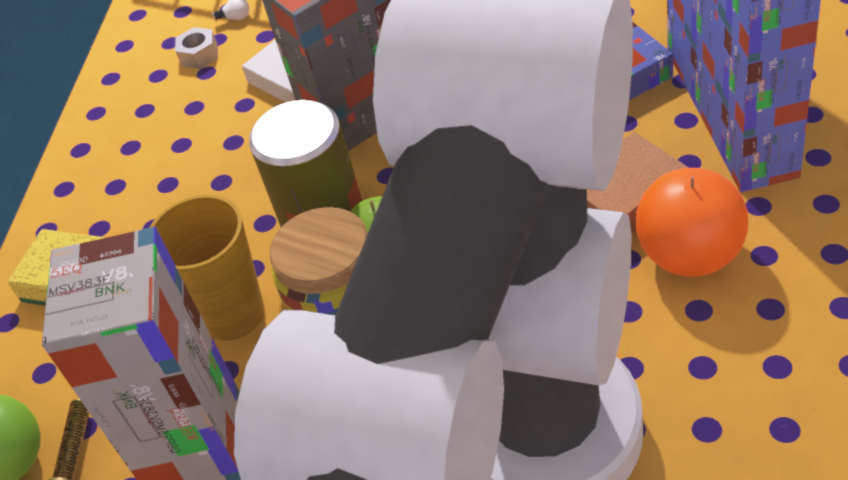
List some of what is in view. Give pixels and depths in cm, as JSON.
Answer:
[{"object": "nut", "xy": [196, 48], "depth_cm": 114.7}, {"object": "box", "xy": [141, 357], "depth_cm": 68.3}]

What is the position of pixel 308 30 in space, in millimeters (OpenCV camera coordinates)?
(-95, -172, 933)

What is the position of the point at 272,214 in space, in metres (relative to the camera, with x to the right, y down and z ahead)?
(-0.134, -0.022, 1.002)

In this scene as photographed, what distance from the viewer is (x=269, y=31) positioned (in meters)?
1.18

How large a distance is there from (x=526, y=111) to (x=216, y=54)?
679 millimetres

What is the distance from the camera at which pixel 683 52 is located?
1.00 meters

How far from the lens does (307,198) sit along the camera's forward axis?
0.91 m

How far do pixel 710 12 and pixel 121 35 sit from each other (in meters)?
0.64

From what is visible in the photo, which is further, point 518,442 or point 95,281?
point 518,442

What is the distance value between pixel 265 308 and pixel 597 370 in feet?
1.22

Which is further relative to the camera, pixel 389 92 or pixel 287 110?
pixel 287 110

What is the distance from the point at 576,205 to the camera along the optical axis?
0.62m

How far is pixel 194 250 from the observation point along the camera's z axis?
2.978 feet

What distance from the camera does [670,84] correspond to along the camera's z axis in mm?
1027

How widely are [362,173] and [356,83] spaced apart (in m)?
0.08

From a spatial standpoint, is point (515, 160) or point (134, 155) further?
point (134, 155)

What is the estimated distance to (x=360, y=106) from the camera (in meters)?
1.02

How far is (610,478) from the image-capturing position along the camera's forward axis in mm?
751
